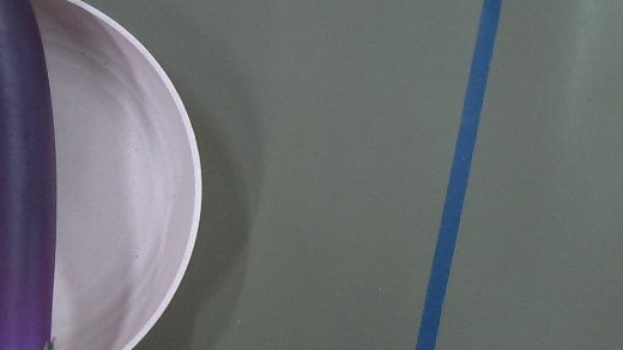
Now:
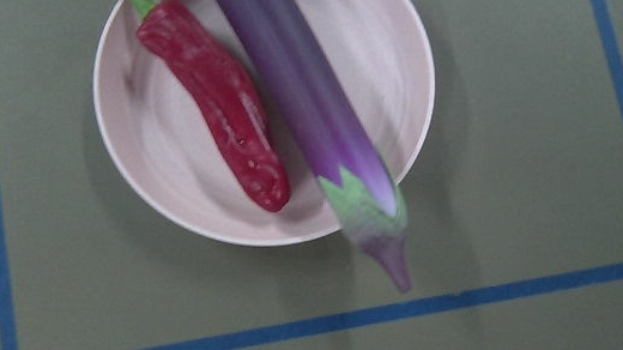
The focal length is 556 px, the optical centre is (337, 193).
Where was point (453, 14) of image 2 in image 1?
[272, 187]
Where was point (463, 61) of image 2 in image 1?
[257, 248]
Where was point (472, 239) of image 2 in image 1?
out of view
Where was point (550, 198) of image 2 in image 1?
out of view
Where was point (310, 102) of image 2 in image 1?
out of view
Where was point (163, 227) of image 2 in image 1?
out of view
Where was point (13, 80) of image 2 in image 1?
out of view
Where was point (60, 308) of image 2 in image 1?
out of view
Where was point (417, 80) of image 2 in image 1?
[172, 263]
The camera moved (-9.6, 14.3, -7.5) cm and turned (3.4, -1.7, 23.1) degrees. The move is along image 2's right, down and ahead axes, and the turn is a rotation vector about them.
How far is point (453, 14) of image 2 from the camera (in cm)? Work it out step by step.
Same point in image 1: (272, 187)
Lens distortion: small
Corrected for the turn = (272, 187) rotated by (-3.4, 1.7, -23.1) degrees = (298, 242)
Parallax in y = 242 - 14 = 228 px
Pixels from centre = 242 - 193 = 49 px
Depth = (focal length * move down - pixels from centre * move ahead) / parallax = (556 * 14.3 - 49 * (-7.5)) / 228 = (7950.8 - (-367.5)) / 228 = 8318.3 / 228 = 36.5 cm
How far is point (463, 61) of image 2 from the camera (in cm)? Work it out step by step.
Same point in image 1: (257, 248)
Lens distortion: small
Corrected for the turn = (257, 248) rotated by (-3.4, 1.7, -23.1) degrees = (307, 304)
Parallax in y = 304 - 61 = 243 px
Pixels from centre = 304 - 193 = 111 px
Depth = (focal length * move down - pixels from centre * move ahead) / parallax = (556 * 14.3 - 111 * (-7.5)) / 243 = (7950.8 - (-832.5)) / 243 = 8783.3 / 243 = 36.1 cm
